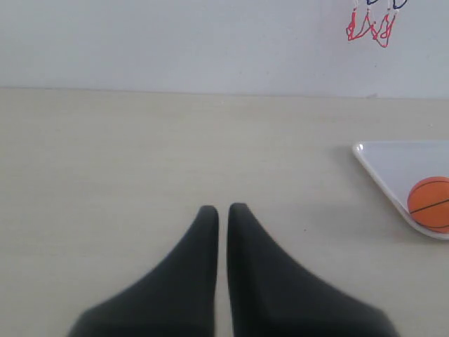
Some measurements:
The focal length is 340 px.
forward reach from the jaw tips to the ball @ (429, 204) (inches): 9
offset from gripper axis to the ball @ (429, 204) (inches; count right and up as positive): [9, -5]
